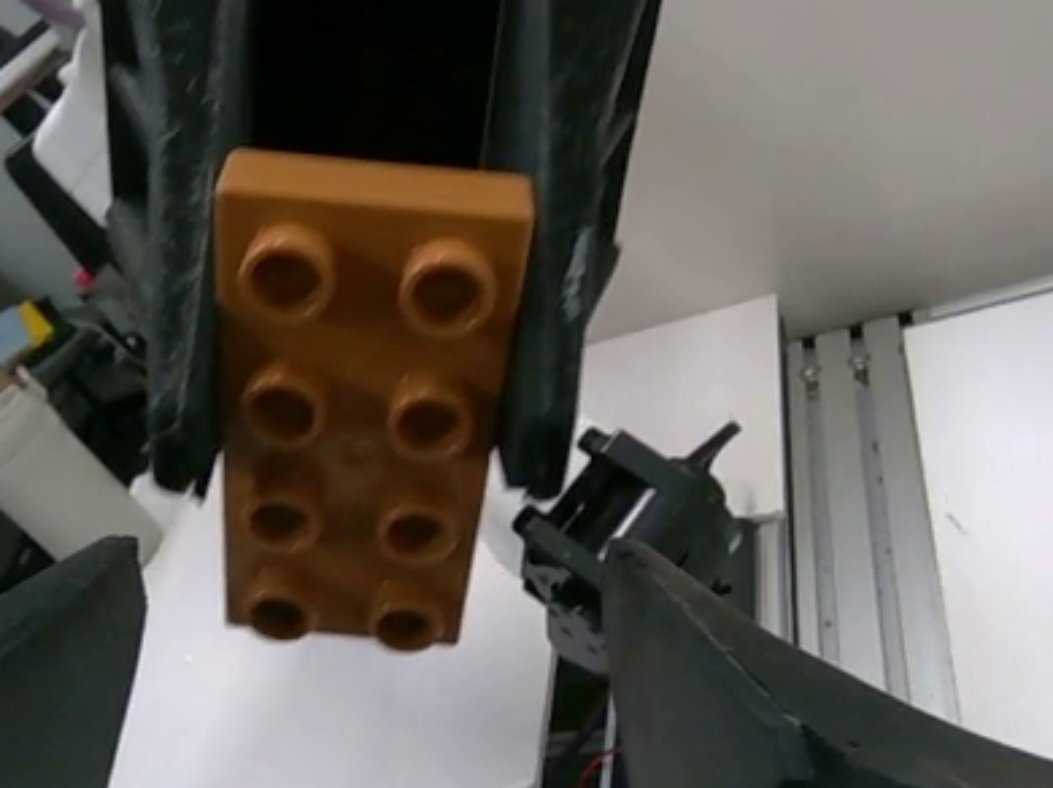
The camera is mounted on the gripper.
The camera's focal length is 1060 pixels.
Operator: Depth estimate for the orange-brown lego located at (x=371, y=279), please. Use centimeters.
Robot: approximately 10.7 centimeters
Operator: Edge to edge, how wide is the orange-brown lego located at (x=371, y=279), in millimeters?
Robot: approximately 29 millimeters
